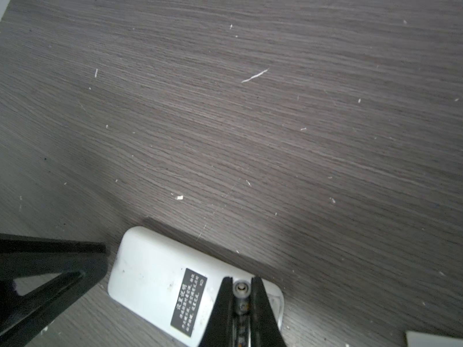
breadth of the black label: 1.7 centimeters.
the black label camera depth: 13.3 centimeters.
